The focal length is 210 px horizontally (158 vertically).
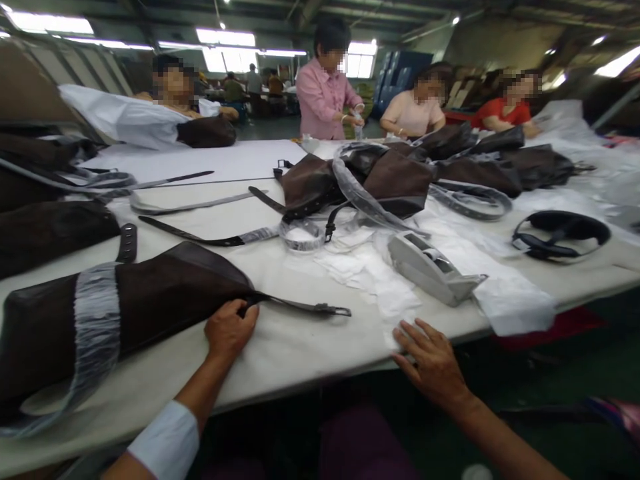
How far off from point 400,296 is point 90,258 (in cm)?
77.0

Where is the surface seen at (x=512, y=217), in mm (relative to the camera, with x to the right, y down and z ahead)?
(684, -104, 751)

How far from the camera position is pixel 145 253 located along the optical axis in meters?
0.534

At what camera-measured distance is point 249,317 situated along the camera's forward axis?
365mm

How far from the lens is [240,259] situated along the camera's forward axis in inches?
20.31

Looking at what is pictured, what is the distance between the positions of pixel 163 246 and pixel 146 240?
7.1 cm

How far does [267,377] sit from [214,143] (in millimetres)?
1486

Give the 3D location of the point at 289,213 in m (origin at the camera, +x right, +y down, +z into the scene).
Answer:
(-0.093, -0.107, 0.638)

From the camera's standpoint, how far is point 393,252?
50.4cm

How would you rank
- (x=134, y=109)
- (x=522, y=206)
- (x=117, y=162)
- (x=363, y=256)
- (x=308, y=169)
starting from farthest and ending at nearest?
(x=117, y=162) > (x=134, y=109) > (x=522, y=206) > (x=308, y=169) > (x=363, y=256)

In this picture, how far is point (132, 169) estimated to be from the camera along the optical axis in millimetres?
1079

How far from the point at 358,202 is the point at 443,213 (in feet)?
1.253

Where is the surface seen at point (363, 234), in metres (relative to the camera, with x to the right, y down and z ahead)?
(0.123, -0.019, 0.597)

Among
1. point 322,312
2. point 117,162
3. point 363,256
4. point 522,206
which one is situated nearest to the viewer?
point 322,312

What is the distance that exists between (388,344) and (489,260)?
1.337 ft

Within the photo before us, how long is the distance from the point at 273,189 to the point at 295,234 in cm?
36.2

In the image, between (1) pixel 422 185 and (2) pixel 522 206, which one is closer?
(1) pixel 422 185

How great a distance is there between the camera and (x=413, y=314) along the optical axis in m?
0.416

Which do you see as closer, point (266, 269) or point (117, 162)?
point (266, 269)

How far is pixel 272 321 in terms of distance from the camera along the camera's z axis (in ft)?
1.265

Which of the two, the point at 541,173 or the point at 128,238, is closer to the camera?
the point at 128,238

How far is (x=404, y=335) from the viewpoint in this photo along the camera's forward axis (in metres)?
0.375

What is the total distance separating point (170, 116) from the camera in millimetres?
1046
